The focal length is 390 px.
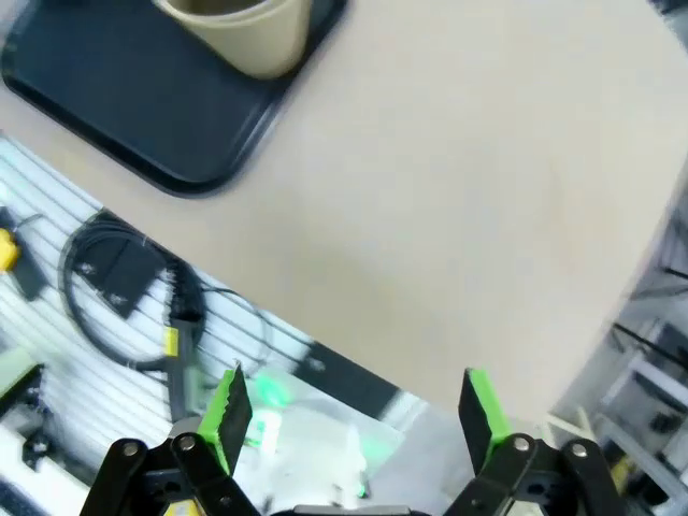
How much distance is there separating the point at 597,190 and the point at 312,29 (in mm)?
333

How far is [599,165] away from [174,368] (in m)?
0.57

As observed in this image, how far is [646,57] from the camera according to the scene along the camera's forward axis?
1.055ft

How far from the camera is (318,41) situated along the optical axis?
0.955 feet

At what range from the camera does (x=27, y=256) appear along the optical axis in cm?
45.4

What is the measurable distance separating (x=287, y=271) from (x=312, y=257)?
2.6cm

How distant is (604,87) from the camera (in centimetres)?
32.9

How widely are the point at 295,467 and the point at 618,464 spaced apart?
182.3cm

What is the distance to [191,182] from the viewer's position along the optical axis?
0.32 metres

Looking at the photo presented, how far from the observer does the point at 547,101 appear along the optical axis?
330mm

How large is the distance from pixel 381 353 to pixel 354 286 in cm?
7.4

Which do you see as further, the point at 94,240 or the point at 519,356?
the point at 94,240

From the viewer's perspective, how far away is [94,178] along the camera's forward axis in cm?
31.0

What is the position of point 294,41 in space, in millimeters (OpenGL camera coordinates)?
(-38, 169, -249)

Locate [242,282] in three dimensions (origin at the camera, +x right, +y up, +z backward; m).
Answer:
(-0.095, -0.008, -0.348)

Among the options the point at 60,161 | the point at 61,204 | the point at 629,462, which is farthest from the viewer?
the point at 629,462

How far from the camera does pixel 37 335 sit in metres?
0.49

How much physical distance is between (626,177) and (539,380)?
0.846ft

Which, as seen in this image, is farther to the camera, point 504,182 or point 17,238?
point 17,238

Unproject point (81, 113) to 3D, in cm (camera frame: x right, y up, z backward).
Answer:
(-25.5, 15.3, -29.1)

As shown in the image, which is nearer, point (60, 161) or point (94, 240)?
point (60, 161)

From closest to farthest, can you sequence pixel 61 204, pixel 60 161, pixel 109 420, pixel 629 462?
pixel 60 161 < pixel 61 204 < pixel 109 420 < pixel 629 462

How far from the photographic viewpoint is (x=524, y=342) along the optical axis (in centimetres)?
39.2
